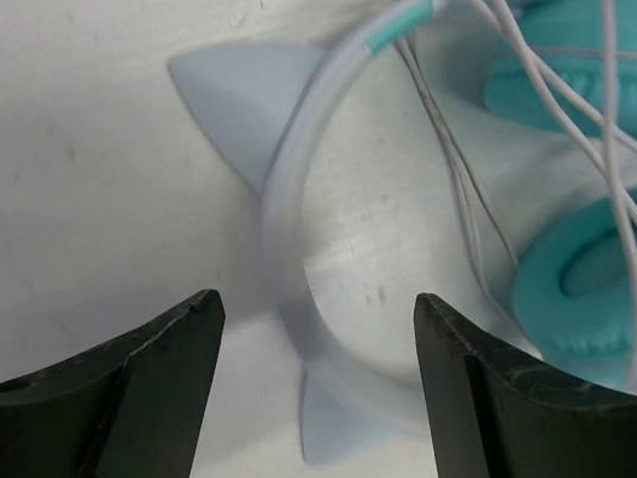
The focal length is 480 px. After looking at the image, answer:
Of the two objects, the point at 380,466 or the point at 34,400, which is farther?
the point at 380,466

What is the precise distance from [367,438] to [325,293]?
3.06 inches

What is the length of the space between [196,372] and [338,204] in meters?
0.09

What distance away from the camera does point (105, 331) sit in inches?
6.89

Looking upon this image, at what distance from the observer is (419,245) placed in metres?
0.21

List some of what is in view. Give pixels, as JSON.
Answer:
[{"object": "thin whitish cable", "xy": [530, 62]}]

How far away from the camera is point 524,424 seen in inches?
2.49

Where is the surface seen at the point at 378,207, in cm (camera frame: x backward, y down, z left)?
(-20.0, -1.3, -2.5)

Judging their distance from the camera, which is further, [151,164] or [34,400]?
[151,164]

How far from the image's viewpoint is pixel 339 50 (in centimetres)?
17.4

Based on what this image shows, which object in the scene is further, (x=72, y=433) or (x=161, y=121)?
(x=161, y=121)

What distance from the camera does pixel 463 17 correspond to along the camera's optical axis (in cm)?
19.3

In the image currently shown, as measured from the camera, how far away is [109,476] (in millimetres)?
80

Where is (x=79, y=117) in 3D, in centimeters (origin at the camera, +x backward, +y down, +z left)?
(-15.9, -4.0, 7.9)

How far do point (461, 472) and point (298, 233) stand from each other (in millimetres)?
110

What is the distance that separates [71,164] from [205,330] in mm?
75

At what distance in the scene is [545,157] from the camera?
0.732 feet

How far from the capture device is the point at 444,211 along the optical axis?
0.21 m
